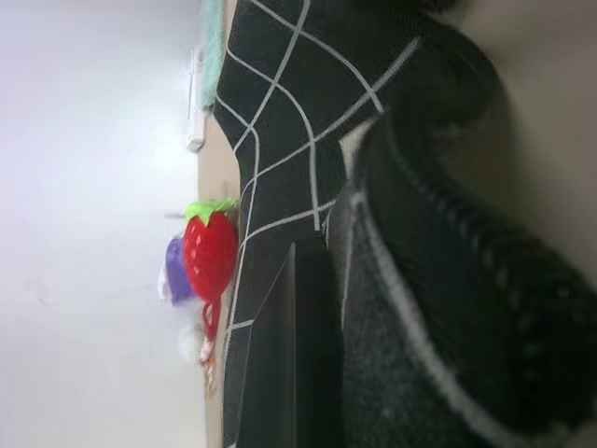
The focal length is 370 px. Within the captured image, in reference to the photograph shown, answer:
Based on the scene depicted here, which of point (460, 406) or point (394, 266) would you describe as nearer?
point (460, 406)

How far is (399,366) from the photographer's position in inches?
2.79

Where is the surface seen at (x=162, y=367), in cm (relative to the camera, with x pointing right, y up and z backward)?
(-21.4, -22.5, -57.1)

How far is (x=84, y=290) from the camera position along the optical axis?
1.892 feet

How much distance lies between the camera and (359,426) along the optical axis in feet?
0.24

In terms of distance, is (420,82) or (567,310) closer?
(567,310)

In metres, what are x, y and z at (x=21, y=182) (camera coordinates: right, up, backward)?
(-0.470, 0.071, -0.611)

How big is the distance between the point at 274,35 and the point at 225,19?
1.380 ft

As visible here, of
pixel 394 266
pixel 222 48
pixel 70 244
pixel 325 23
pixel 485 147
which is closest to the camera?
pixel 394 266

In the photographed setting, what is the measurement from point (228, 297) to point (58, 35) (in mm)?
715

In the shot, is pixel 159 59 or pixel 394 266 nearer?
pixel 394 266

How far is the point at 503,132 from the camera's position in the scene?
11.0 cm

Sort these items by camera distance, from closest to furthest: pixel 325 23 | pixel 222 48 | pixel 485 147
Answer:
pixel 485 147 → pixel 325 23 → pixel 222 48

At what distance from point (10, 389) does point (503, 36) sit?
662mm

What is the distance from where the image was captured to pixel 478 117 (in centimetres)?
11.8

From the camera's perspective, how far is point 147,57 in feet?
2.66

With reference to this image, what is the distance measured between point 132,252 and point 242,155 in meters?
0.48

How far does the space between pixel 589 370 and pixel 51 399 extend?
0.63m

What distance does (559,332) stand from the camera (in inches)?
2.44

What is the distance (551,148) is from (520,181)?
1.1 centimetres

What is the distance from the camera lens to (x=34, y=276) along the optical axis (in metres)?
0.56

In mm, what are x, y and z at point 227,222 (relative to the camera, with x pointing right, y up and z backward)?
(-75, 2, -383)

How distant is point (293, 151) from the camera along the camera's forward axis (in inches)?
7.51
